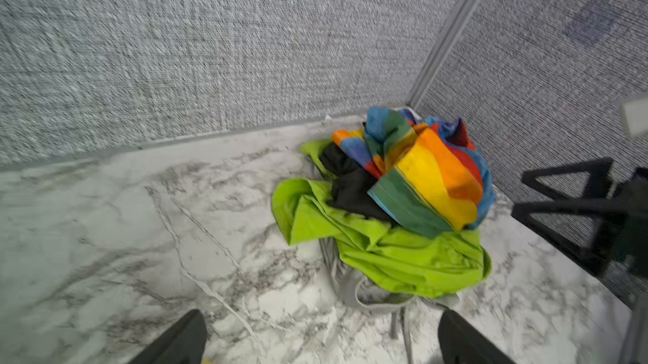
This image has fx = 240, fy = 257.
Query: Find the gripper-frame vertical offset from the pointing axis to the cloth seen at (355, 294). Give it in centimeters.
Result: down by 18.8 centimeters
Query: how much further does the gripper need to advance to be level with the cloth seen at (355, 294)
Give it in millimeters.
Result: 172 millimeters
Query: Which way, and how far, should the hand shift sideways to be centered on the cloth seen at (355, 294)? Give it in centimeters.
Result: right by 5.0 centimeters
